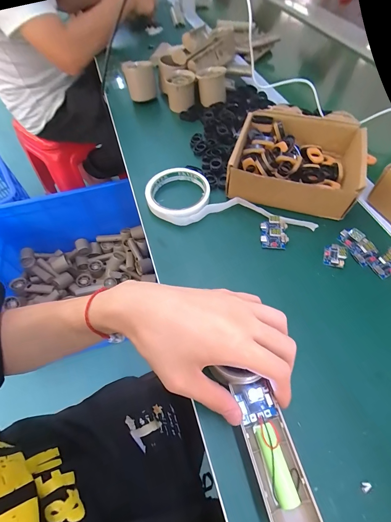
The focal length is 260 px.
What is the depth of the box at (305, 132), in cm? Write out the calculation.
Endpoints: (231, 154), (366, 181)
Real size ≈ 19.8 cm
Size in pixels = √((366 − 231)² + (181 − 154)²) = 138 px
Depth = focal length × real size ÷ size in pixels = 260 × 19.8 ÷ 138 = 37.3 cm
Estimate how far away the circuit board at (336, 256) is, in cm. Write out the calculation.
Endpoints: (335, 243), (335, 268)
Real size ≈ 3.0 cm
Size in pixels = 268 − 243 = 25 px
Depth = focal length × real size ÷ size in pixels = 260 × 3.0 ÷ 25 = 31.2 cm
